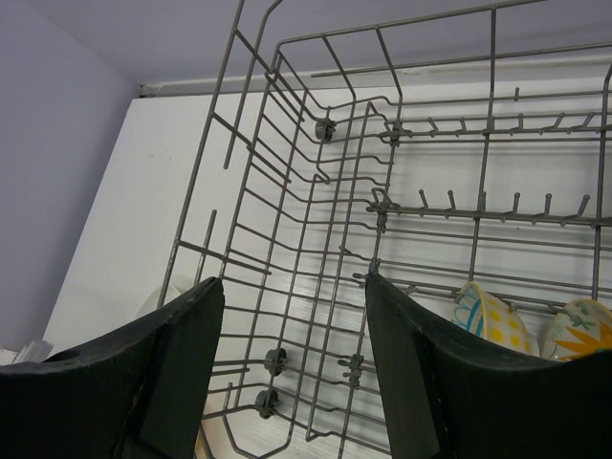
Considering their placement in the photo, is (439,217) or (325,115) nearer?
(439,217)

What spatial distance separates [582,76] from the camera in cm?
41.6

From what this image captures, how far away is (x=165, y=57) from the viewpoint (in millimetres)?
696

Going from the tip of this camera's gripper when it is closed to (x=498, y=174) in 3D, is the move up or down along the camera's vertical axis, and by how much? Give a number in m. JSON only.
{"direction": "up", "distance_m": 0.085}

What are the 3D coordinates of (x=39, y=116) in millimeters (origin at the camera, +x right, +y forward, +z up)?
(-501, 696, 216)

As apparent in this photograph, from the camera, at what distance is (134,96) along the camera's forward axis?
0.847 metres

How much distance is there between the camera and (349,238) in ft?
1.631

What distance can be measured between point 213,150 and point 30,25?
39.2 cm

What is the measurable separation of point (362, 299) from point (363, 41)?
0.350 m

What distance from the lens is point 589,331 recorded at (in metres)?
0.327

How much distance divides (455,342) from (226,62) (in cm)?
34.4

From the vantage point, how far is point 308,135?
0.587 metres

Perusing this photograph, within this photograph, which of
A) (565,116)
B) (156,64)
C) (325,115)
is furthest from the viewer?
(156,64)

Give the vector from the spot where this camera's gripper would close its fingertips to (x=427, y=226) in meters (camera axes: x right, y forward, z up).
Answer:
(0.149, 0.303, 0.026)

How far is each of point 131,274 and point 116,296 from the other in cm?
4.9

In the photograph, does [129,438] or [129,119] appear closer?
[129,438]

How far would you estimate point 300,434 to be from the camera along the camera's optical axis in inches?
18.20

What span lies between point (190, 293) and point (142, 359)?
0.045 metres

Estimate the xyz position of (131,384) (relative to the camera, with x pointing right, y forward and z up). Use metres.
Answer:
(-0.034, 0.072, -0.029)

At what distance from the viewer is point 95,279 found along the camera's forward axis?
0.711 metres

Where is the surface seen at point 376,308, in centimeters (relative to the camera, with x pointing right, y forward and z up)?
(2.3, 12.7, -2.6)

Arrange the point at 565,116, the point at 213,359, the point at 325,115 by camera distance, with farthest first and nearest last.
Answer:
the point at 325,115
the point at 565,116
the point at 213,359

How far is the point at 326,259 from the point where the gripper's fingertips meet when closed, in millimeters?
366

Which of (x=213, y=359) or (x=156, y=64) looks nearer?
(x=213, y=359)

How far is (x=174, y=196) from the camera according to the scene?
0.681 meters

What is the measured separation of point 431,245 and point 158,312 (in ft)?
1.273

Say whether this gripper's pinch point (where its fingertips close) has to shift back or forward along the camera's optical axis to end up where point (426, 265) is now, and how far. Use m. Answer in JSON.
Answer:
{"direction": "forward", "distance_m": 0.291}
